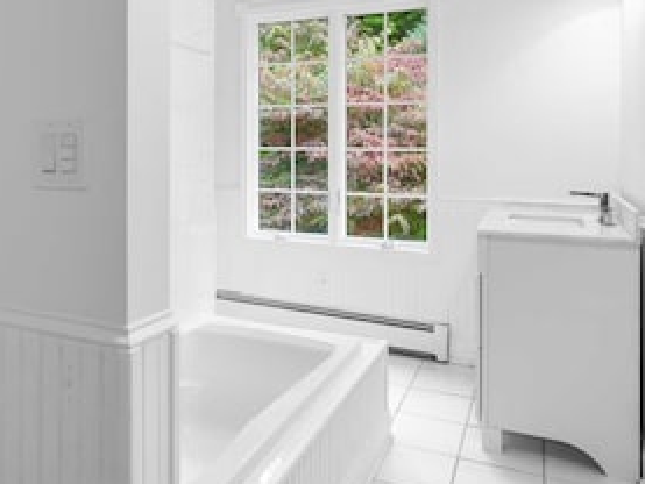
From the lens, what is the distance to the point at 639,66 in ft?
8.82

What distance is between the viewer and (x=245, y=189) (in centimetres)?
427

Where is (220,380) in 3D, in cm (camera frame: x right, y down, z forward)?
(-49, 62, 281)

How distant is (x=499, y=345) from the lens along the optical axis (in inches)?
109

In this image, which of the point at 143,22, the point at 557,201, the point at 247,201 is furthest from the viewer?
the point at 247,201

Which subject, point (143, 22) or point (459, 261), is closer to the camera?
point (143, 22)

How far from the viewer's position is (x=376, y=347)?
2.72m

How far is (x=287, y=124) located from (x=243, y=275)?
1.13 metres

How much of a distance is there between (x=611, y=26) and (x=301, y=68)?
185 centimetres

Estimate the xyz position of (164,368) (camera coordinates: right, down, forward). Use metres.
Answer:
(-0.31, 0.24, 1.15)

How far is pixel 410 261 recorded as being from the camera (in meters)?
3.96

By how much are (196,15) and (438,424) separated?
2374 millimetres

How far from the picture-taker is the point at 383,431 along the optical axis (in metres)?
2.77

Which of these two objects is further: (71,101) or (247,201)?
(247,201)

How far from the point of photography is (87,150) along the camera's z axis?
1020 millimetres

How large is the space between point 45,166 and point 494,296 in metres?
2.11

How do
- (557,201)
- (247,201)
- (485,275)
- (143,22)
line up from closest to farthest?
(143,22)
(485,275)
(557,201)
(247,201)

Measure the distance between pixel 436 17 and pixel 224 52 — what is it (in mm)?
1496

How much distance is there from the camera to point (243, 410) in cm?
276

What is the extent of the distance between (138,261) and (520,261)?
200 cm

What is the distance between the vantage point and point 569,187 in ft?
11.8

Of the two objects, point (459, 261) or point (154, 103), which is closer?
point (154, 103)

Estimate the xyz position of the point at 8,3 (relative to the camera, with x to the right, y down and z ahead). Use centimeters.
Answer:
(-62, -47, 104)
